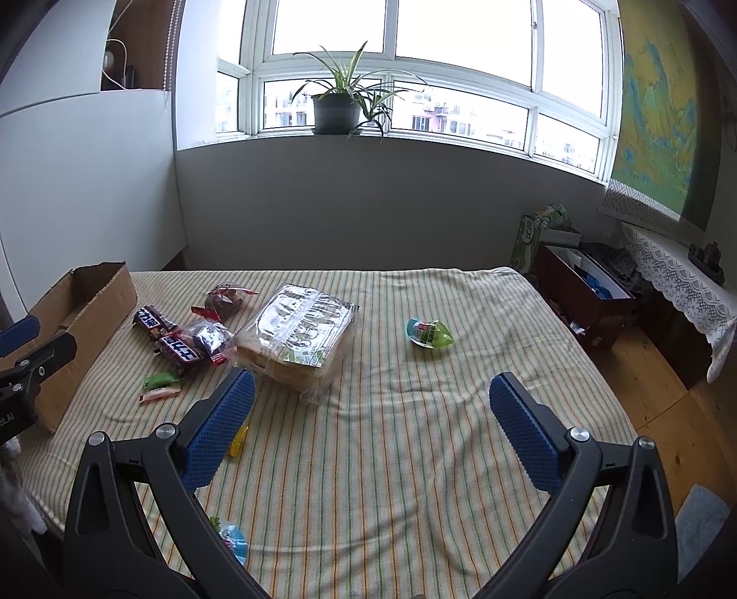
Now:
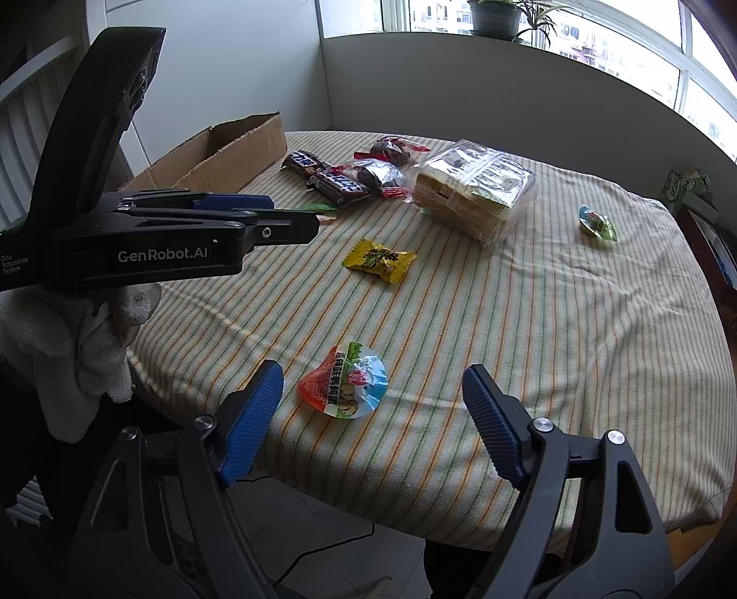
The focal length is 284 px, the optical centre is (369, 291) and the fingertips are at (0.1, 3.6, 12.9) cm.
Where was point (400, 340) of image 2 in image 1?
[250, 505]
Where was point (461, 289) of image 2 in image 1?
[292, 449]
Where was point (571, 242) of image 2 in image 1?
[401, 363]
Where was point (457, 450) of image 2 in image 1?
[320, 581]
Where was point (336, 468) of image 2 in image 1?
out of view
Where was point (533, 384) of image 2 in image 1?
[371, 519]
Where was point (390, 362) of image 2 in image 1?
[246, 525]
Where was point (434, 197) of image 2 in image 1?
[253, 367]
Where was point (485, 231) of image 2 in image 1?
[305, 391]
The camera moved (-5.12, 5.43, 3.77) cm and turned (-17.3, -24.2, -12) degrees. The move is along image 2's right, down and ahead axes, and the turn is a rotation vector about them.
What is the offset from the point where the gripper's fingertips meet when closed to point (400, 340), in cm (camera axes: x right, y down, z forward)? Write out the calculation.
In image 1: (250, 505)
Lens distortion: too large to triangulate
Estimated depth ≈ 16.7 cm
Right of the camera = (x − centre x) × depth / focal length = (400 − 369) × 16.7 / 284 = 1.8 cm
Down from the camera = (y − centre y) × depth / focal length = (340 − 291) × 16.7 / 284 = 2.9 cm
From the fingertips = (right, down, depth) − fingertips = (1.8, 2.9, 16.7) − (0.1, 3.6, 12.9) = (1.7, -0.7, 3.8) cm
Between the fingers? no
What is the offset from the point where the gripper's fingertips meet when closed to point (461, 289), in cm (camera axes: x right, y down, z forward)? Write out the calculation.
In image 1: (292, 449)
Lens distortion: too large to triangulate
Estimated depth ≈ 18.7 cm
Right of the camera ≈ 6.3 cm
Down from the camera ≈ -0.1 cm
From the fingertips = (right, down, depth) − fingertips = (6.3, -0.1, 18.7) − (0.1, 3.6, 12.9) = (6.2, -3.7, 5.8) cm
Between the fingers? no
